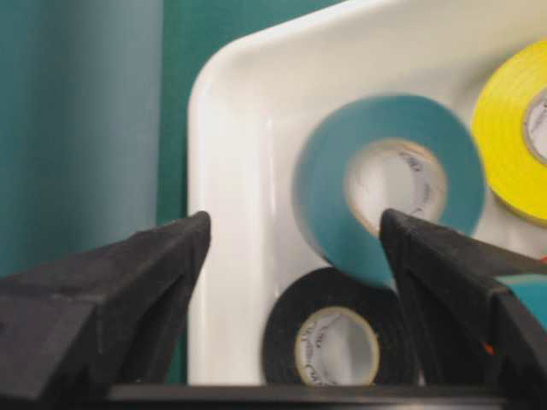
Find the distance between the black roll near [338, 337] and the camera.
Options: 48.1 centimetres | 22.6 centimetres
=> 22.6 centimetres
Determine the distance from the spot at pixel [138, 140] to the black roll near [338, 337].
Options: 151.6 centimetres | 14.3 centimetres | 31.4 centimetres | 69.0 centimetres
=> 14.3 centimetres
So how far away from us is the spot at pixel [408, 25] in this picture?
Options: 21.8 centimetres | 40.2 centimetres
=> 21.8 centimetres
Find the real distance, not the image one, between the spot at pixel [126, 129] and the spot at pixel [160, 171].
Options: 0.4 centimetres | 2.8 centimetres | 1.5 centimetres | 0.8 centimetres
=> 2.8 centimetres
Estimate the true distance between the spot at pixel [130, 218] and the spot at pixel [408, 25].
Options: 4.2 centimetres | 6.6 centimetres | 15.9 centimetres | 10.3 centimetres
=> 15.9 centimetres
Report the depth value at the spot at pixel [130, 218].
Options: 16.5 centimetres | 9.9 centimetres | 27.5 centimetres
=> 27.5 centimetres
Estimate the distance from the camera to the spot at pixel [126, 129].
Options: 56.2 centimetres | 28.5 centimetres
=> 28.5 centimetres
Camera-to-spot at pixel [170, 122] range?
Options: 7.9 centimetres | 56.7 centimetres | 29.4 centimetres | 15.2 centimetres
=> 29.4 centimetres
